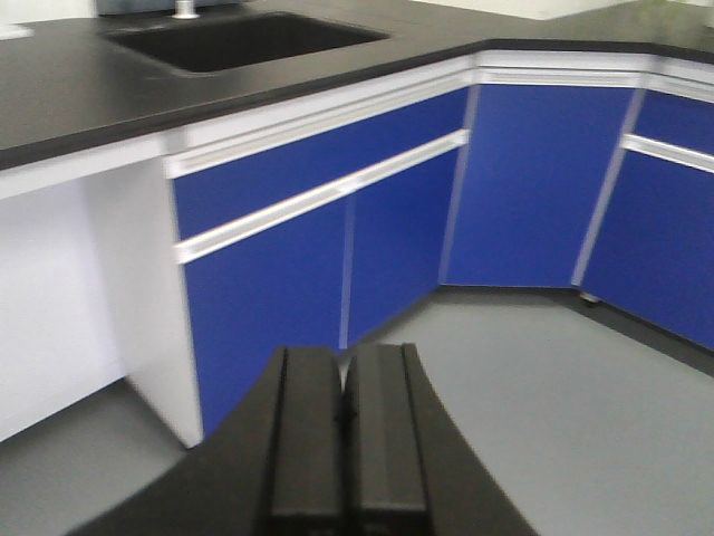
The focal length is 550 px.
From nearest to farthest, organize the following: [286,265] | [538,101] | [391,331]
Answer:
[286,265] < [538,101] < [391,331]

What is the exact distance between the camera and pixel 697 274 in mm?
1327

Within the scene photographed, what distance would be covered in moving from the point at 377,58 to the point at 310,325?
22.06 inches

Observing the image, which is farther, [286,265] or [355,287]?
[355,287]

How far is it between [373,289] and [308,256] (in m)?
0.29

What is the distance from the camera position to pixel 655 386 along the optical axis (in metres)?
1.36

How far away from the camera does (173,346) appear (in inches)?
38.74

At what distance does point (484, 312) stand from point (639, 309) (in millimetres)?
398

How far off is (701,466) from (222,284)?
3.467 feet

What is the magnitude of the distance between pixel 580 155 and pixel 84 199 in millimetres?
1122

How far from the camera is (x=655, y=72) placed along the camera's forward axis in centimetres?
123.3

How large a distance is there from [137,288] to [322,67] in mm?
516

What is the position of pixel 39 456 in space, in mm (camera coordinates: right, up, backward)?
(-611, -429, -1117)

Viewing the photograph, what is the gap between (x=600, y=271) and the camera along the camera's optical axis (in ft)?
4.95

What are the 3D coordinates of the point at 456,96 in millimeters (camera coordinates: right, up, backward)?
(256, 331, -1251)

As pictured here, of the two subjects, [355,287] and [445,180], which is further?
[445,180]

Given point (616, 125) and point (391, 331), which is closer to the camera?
point (616, 125)

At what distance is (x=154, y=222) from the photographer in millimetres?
859

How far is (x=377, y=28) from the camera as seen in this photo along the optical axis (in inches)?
49.42

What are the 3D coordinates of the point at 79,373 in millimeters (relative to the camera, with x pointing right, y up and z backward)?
(-556, -276, -1170)

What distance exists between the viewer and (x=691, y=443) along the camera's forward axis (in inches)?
47.64

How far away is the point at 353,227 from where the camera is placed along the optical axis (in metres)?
1.16

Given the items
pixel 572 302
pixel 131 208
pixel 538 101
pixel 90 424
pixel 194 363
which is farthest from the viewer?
pixel 572 302
